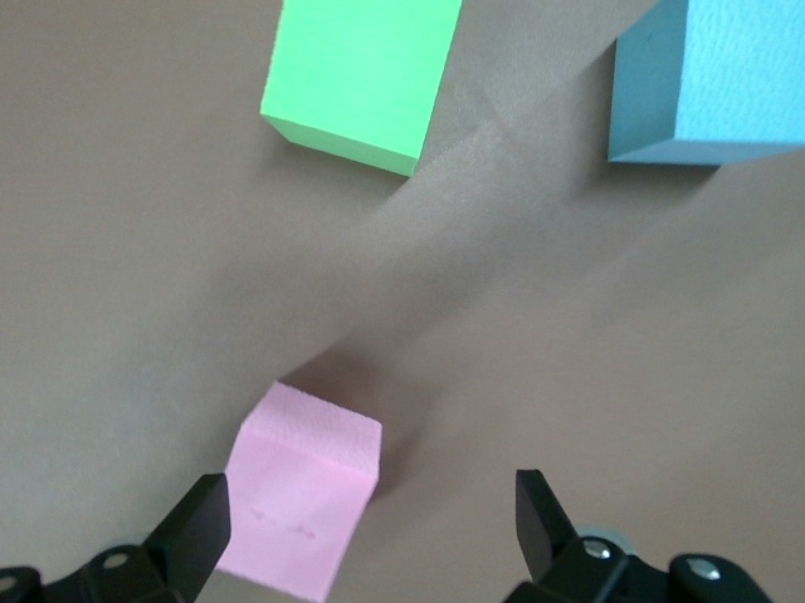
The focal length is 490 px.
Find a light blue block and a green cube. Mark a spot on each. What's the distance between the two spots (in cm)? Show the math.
Light blue block: at (703, 82), depth ≈ 18.0 cm
Green cube: at (359, 76), depth ≈ 17.3 cm
Offset across the image ≈ 12.8 cm
Depth offset = 18.0 − 17.3 = 0.7 cm
Distance = √(offset across the image² + depth offset²) = √(12.8² + 0.7²) = 12.8 cm
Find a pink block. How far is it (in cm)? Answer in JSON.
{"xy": [306, 496], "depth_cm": 20.0}
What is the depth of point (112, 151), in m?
0.234
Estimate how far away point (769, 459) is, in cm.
26.4
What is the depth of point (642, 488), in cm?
26.5
